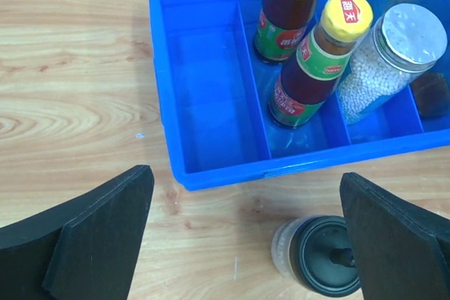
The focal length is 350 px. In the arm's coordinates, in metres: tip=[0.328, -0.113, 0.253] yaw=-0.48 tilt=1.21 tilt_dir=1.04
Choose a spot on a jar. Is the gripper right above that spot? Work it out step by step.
Jar: pixel (402, 46)
Spot straight below the gripper: (220, 222)
Offset right in the image ≈ 0.131 m
Offset up in the image ≈ 0.125 m
Image right, in the arm's axes = (cos(yaw), sin(yaw)) = (cos(-0.48), sin(-0.48)) = (0.887, -0.462)
Image up, in the arm's axes = (-sin(yaw), cos(yaw)) = (0.462, 0.887)
Move = offset right × image right + offset up × image up = 0.131 × (0.887, -0.462) + 0.125 × (0.462, 0.887) = (0.174, 0.050) m
Target = tip + move = (0.328, -0.113) + (0.174, 0.050) = (0.502, -0.063) m
Length of the move = √(0.174² + 0.050²) = 0.181 m
Lined up (within 0.02 m)? 0.181 ≥ 0.02, so no
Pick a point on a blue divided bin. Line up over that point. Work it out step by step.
Blue divided bin: pixel (229, 146)
Spot straight below the gripper: (220, 222)
Offset right in the image ≈ 0.007 m
Offset up in the image ≈ 0.084 m
Image right, in the arm's axes = (cos(yaw), sin(yaw)) = (cos(-0.48), sin(-0.48)) = (0.887, -0.462)
Image up, in the arm's axes = (-sin(yaw), cos(yaw)) = (0.462, 0.887)
Move = offset right × image right + offset up × image up = 0.007 × (0.887, -0.462) + 0.084 × (0.462, 0.887) = (0.045, 0.071) m
Target = tip + move = (0.328, -0.113) + (0.045, 0.071) = (0.373, -0.042) m
Length of the move = √(0.045² + 0.071²) = 0.084 m
Lined up to begin with (within 0.02 m)? 0.084 ≥ 0.02, so no
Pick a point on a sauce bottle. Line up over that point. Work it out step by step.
Sauce bottle: pixel (313, 68)
Spot straight below the gripper: (220, 222)
Offset right in the image ≈ 0.063 m
Offset up in the image ≈ 0.108 m
Image right, in the arm's axes = (cos(yaw), sin(yaw)) = (cos(-0.48), sin(-0.48)) = (0.887, -0.462)
Image up, in the arm's axes = (-sin(yaw), cos(yaw)) = (0.462, 0.887)
Move = offset right × image right + offset up × image up = 0.063 × (0.887, -0.462) + 0.108 × (0.462, 0.887) = (0.106, 0.067) m
Target = tip + move = (0.328, -0.113) + (0.106, 0.067) = (0.434, -0.046) m
Length of the move = √(0.106² + 0.067²) = 0.125 m
Lined up to begin with (within 0.02 m)? 0.125 ≥ 0.02, so no
